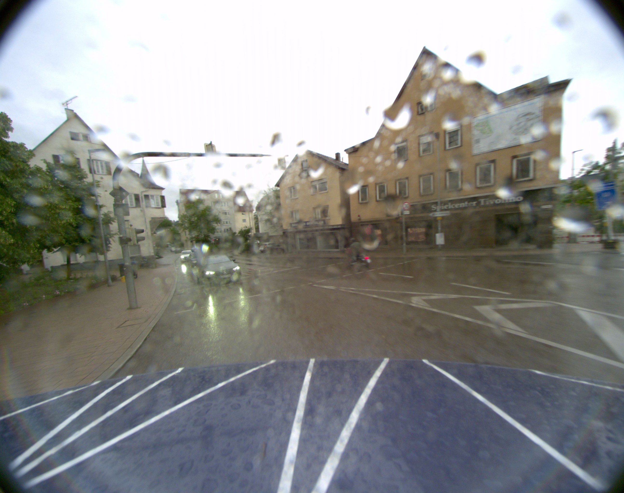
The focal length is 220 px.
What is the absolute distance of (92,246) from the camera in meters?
14.9

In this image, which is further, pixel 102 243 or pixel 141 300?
pixel 102 243

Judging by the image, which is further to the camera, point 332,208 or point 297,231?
point 297,231

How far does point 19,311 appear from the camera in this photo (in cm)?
728

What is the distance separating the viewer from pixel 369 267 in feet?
35.7

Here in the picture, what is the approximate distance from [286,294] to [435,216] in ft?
44.1

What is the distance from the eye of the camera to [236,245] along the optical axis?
214ft

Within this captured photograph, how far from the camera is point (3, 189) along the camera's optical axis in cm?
765

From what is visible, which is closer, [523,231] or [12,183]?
[12,183]

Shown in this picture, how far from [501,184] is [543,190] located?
198cm

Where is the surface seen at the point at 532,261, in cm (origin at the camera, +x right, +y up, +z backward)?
(939, -53, -939)

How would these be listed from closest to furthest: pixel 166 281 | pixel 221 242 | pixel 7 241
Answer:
pixel 7 241, pixel 166 281, pixel 221 242

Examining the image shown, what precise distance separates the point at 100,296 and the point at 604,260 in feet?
72.1

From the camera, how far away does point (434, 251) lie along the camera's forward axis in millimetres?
16445

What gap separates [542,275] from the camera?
718 centimetres

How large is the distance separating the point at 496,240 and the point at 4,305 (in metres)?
25.3

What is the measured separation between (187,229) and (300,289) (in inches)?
2674

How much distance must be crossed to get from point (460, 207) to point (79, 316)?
20.5 meters

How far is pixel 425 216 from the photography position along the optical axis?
16.7 m

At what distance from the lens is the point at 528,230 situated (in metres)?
15.4

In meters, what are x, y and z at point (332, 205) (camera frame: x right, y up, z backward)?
(1.99, 4.42, -22.25)

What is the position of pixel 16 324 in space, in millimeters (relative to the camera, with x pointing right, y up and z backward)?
(-9083, -2320, -6709)

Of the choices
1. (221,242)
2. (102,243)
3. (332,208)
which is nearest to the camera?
(102,243)
